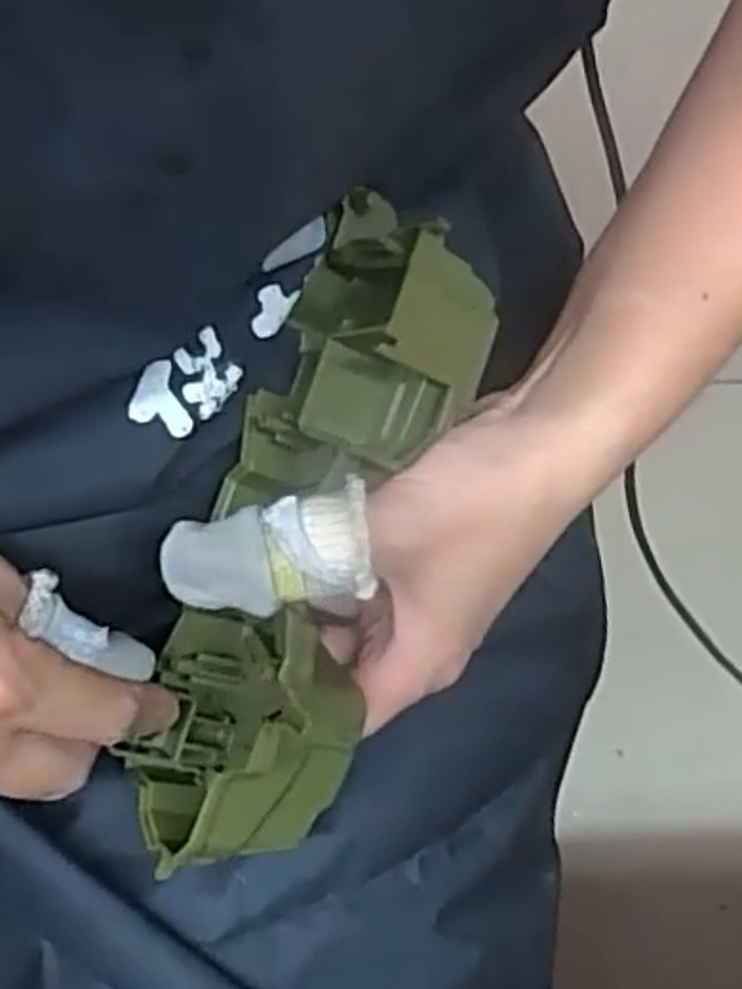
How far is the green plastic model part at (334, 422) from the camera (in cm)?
28.9
